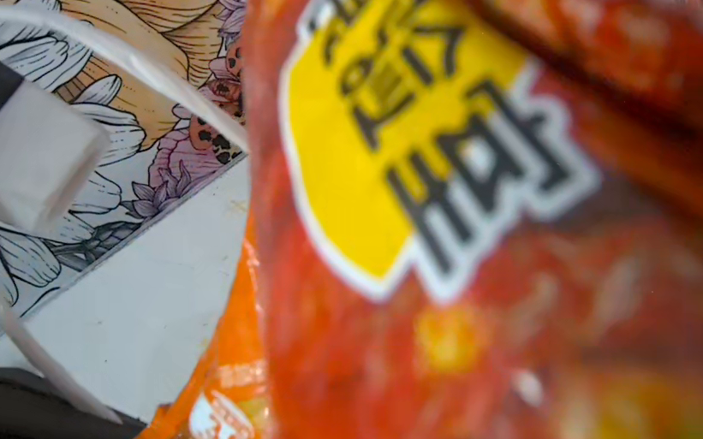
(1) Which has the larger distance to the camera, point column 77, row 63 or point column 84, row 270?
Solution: point column 84, row 270
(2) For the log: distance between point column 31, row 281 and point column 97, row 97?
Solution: 19.0 centimeters
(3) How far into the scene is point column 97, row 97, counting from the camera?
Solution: 56.2 centimeters
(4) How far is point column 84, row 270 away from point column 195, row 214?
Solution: 14.8 centimeters
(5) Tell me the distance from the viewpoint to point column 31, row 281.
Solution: 62.5 centimeters
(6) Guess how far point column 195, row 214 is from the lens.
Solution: 58.8 centimeters
